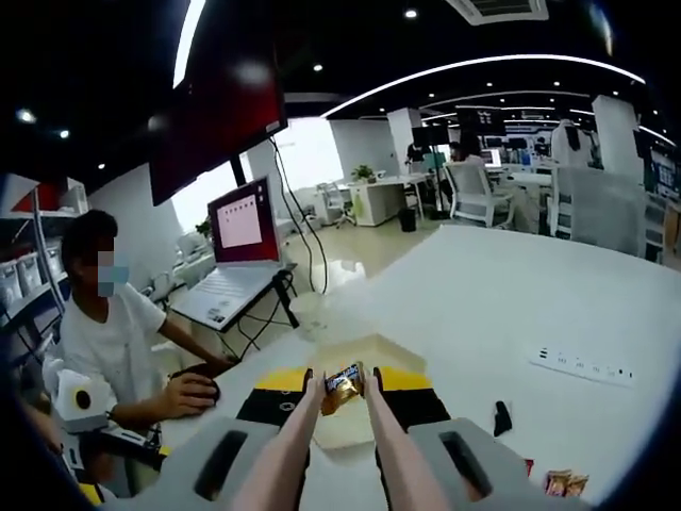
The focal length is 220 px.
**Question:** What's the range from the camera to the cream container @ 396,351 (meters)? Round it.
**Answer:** 0.3 m

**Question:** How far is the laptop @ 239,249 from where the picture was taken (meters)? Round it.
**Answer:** 0.6 m

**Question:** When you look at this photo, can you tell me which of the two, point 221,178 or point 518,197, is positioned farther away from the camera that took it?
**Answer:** point 221,178

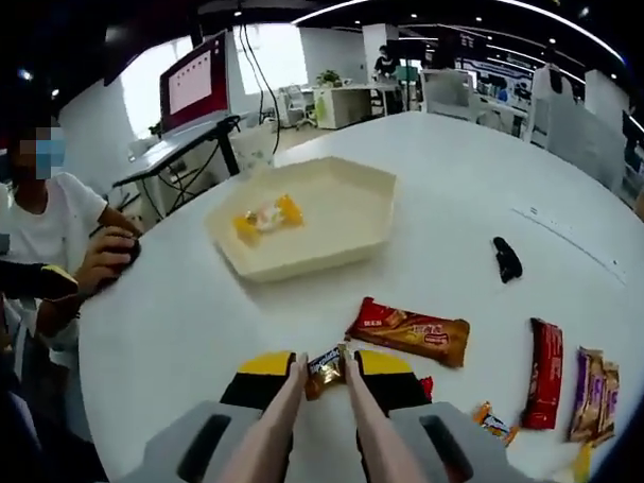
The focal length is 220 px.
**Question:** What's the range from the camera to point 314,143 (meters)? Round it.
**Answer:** 0.5 m

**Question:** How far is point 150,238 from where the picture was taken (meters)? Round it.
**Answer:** 0.3 m

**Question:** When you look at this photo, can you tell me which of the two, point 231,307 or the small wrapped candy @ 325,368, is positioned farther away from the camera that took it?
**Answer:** point 231,307

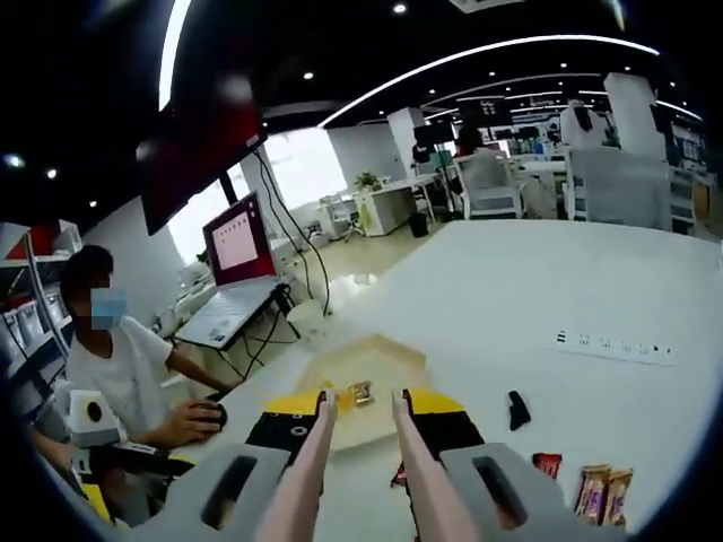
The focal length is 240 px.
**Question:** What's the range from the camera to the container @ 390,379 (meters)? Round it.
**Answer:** 0.3 m

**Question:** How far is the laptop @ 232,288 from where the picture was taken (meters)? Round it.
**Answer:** 0.7 m

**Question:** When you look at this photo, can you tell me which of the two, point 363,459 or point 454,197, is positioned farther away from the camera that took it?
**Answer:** point 454,197

